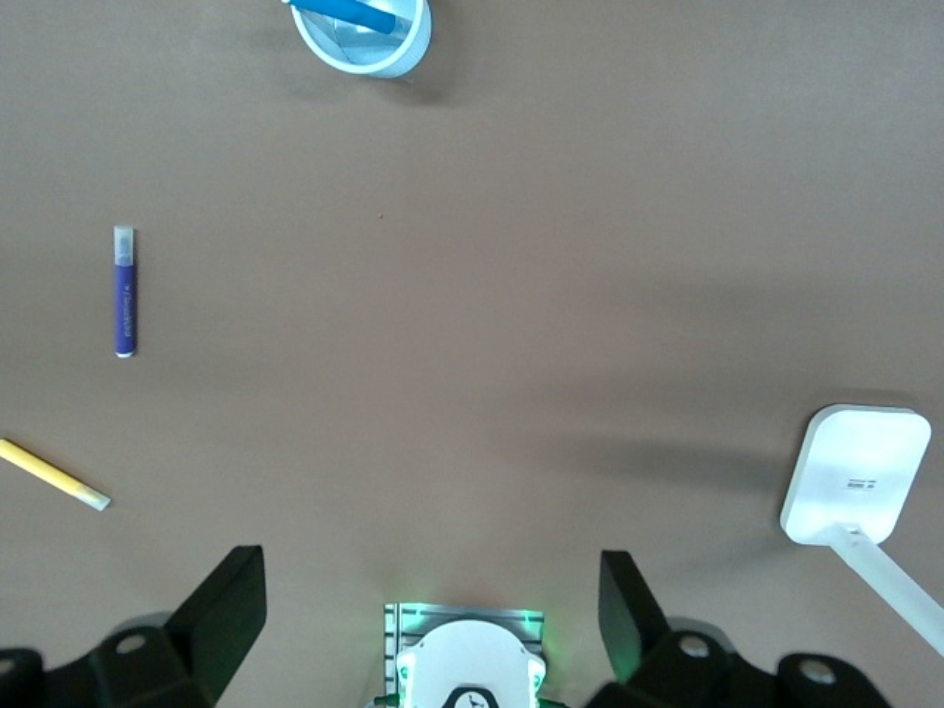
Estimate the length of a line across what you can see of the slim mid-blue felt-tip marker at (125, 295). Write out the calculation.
Real span ≈ 13.0 cm
Edges: (125, 226), (125, 357)
Span in the image = 357 − 226 = 131 px
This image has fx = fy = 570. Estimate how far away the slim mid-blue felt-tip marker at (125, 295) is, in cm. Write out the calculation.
Distance = focal length × real span ÷ span in the image = 570 × 13.0 ÷ 131 = 56.6 cm
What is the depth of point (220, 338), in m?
0.566
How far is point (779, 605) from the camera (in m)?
0.672
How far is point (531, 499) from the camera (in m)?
0.626
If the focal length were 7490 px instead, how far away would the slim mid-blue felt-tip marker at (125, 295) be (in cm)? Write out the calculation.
Distance = focal length × real span ÷ span in the image = 7490 × 13.0 ÷ 131 = 743.3 cm
